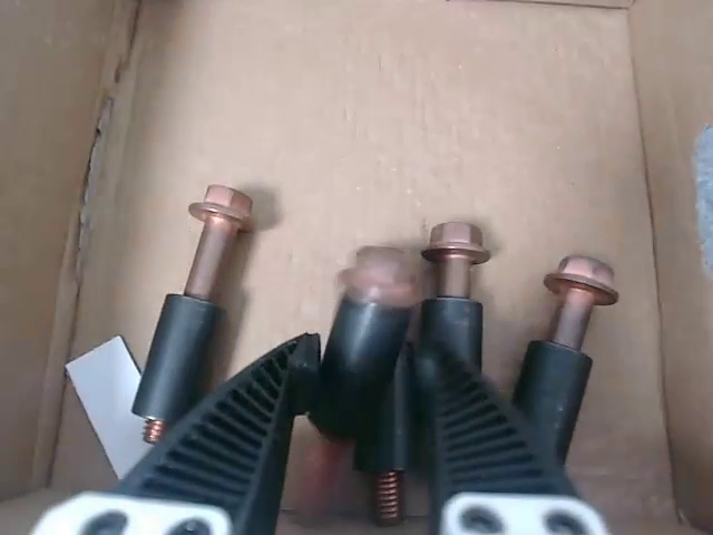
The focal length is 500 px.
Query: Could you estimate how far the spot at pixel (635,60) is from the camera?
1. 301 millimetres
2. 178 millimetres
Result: 2
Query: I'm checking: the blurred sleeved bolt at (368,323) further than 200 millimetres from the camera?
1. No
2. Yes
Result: 1
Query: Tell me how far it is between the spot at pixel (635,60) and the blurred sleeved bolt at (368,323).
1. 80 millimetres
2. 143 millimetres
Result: 2
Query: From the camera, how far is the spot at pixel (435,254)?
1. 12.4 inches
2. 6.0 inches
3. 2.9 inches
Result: 2
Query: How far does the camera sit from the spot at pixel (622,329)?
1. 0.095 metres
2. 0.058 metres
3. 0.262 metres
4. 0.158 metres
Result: 4
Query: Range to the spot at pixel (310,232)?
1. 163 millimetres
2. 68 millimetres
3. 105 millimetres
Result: 1
